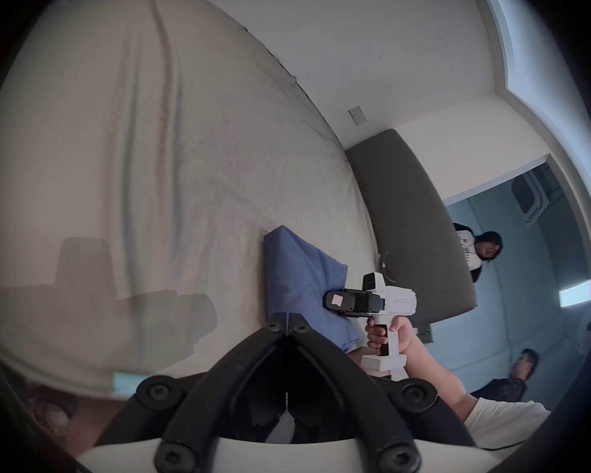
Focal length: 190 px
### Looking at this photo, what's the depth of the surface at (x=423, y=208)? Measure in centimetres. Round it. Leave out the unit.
95

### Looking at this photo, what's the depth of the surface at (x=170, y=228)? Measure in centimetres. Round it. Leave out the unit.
14

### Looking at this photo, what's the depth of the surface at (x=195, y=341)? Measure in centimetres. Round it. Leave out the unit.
12

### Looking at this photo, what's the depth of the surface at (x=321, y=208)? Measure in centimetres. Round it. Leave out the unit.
46

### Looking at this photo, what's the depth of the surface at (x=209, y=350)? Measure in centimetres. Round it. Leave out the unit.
13

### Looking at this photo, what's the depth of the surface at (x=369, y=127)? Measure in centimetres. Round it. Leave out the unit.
133

